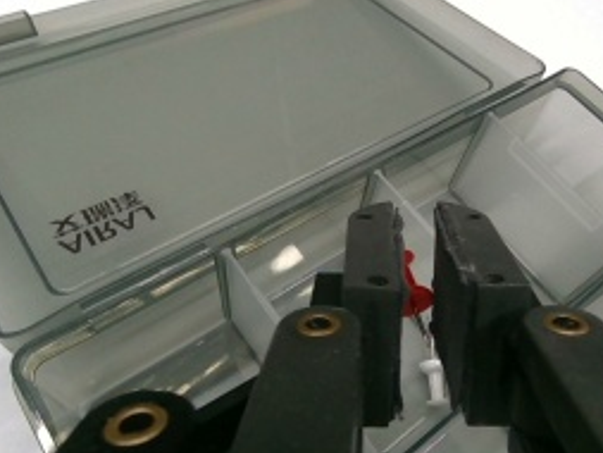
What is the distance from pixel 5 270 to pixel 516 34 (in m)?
0.25

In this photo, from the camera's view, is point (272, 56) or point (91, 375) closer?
point (91, 375)

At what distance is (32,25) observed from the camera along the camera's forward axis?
0.21m

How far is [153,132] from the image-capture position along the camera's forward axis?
0.19 metres

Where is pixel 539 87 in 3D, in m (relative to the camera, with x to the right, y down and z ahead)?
(0.087, -0.051, 0.180)

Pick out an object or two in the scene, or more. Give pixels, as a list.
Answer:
- red pushpin [418,301]

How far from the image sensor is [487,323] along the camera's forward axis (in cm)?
7.5

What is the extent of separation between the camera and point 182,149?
0.19 meters

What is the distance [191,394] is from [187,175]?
0.07 m

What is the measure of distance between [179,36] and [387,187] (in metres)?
0.13

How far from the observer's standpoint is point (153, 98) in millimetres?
203

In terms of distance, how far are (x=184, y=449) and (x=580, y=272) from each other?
14.3 cm

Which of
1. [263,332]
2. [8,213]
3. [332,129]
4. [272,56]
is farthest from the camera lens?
[272,56]

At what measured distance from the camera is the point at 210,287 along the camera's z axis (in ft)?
0.52

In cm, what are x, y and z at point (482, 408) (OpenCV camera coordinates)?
(2.9, 2.9, 7.8)

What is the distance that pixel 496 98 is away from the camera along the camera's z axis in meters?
0.18

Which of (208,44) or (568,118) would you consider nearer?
(568,118)

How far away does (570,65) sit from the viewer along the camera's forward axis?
0.25m
